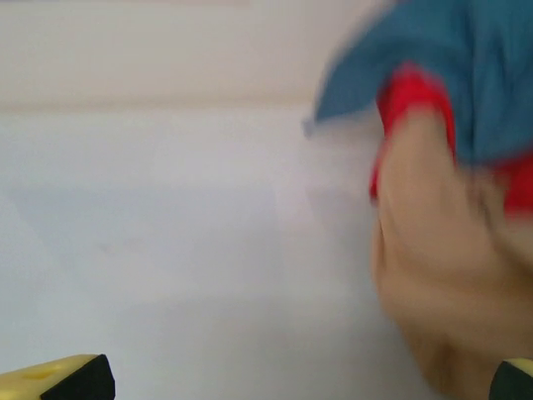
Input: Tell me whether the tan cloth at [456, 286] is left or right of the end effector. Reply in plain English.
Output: Right, as far as I can tell.
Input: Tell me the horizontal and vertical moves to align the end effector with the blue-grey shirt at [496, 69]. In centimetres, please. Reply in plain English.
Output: Shift it 11.2 cm right and 5.9 cm up.
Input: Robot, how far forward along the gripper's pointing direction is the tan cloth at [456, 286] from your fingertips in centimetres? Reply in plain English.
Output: 5.8 cm in the pointing direction.
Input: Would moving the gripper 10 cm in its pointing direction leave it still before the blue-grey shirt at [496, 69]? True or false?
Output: True
